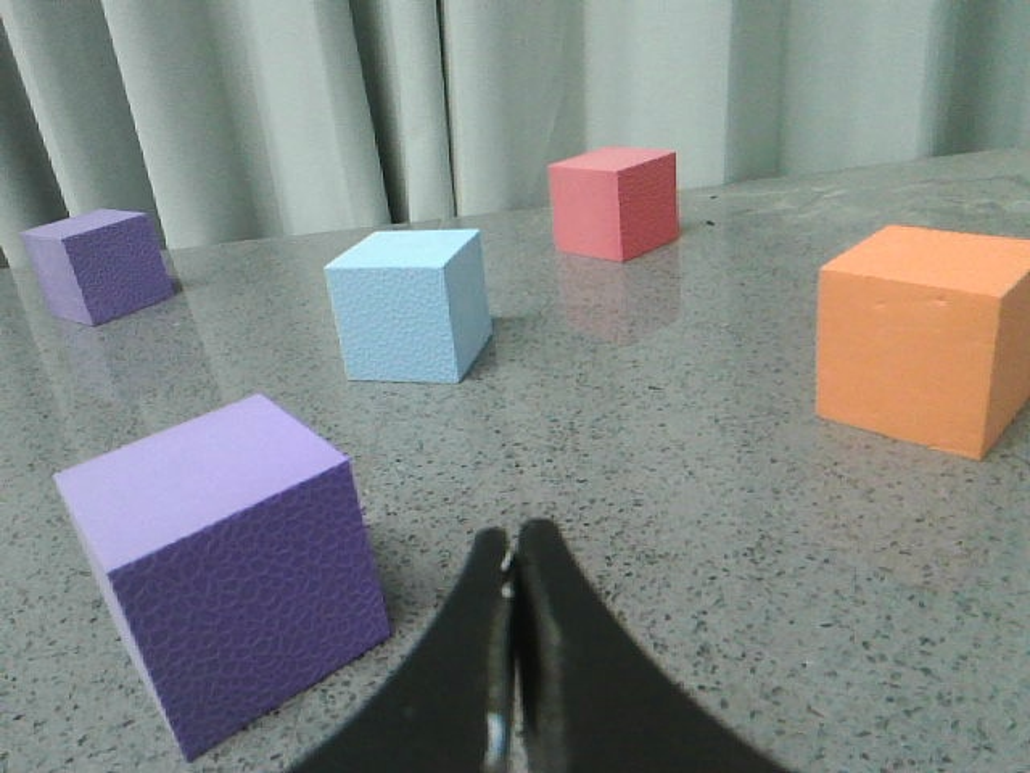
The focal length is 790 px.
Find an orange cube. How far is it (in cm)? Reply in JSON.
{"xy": [924, 306], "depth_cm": 26.8}
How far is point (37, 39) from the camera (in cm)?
63.6
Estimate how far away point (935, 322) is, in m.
0.27
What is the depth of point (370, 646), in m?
0.23
